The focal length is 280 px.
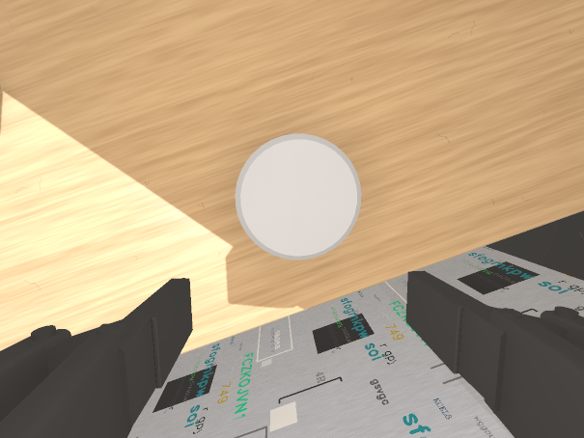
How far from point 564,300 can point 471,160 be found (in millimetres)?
351

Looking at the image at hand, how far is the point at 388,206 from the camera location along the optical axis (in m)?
0.224

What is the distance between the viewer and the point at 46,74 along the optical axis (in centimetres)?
19.1

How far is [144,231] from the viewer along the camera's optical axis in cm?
21.4

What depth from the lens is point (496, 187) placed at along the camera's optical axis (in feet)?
0.744

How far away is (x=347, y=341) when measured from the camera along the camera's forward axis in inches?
18.95

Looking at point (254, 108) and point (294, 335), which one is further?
point (294, 335)

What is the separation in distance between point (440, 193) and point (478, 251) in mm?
496

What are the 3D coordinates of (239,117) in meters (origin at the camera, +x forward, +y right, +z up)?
(0.205, -0.039, 0.076)

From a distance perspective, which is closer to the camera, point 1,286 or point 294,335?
point 1,286

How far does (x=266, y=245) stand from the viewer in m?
0.186

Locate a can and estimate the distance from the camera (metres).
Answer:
[297, 197], 0.182 metres

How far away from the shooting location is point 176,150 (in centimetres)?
20.5

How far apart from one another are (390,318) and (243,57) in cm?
46.9

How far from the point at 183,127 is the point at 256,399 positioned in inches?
15.98

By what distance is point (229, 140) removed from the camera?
0.207m

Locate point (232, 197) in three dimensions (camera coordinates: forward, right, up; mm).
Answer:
(214, -46, 17)

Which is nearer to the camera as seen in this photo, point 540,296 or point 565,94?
point 565,94
